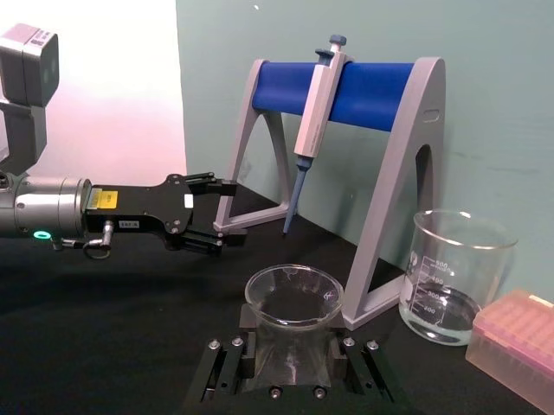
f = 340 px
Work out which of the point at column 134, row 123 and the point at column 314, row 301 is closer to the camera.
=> The point at column 314, row 301
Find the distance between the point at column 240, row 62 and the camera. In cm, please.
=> About 71.8 centimeters
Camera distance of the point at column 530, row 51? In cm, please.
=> About 32.0 centimeters
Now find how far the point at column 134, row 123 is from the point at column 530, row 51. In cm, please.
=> About 91.0 centimeters
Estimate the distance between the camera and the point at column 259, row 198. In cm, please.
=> About 73.2 centimeters
